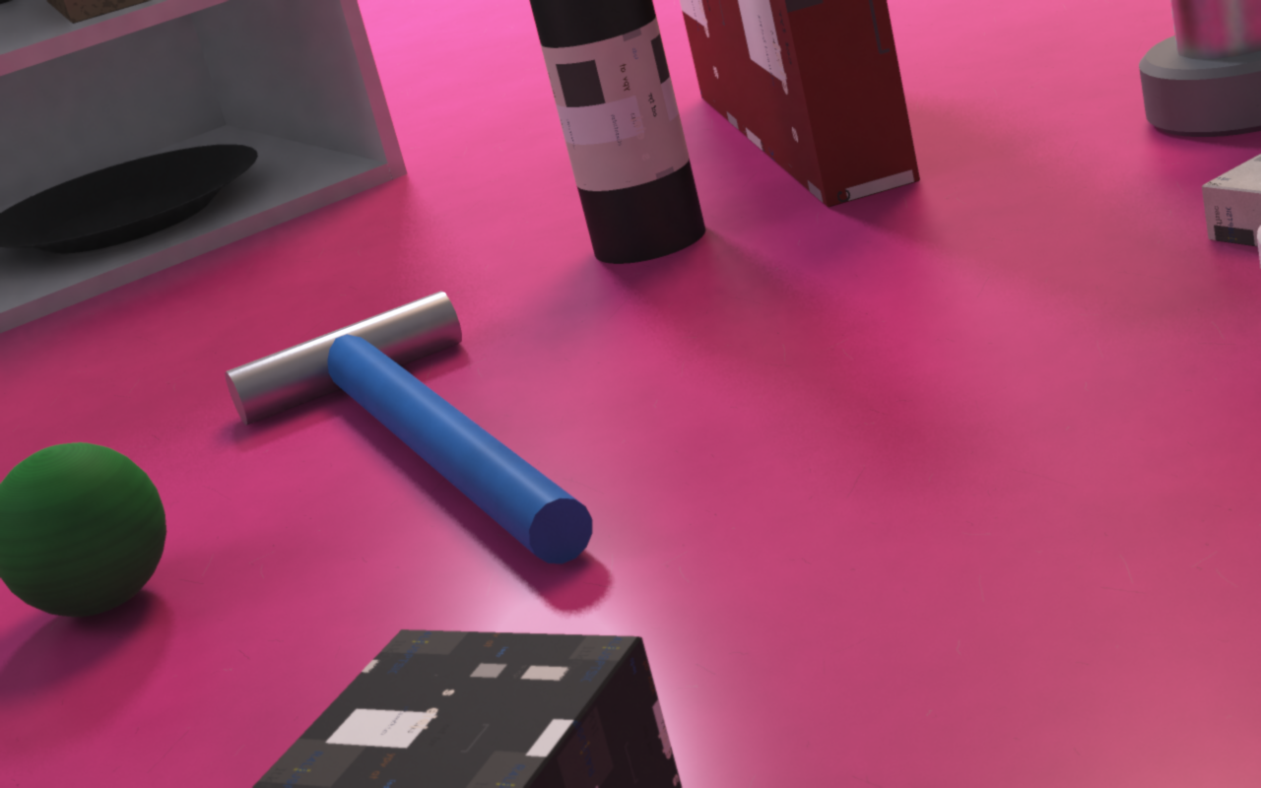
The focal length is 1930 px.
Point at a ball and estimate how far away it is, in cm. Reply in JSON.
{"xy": [79, 529], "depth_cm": 71.0}
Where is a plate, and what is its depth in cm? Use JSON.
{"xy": [123, 200], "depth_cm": 132.3}
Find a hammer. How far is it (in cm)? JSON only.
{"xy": [419, 418], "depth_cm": 79.3}
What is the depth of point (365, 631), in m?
0.681
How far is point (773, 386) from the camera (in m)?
0.797
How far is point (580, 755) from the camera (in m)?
0.466
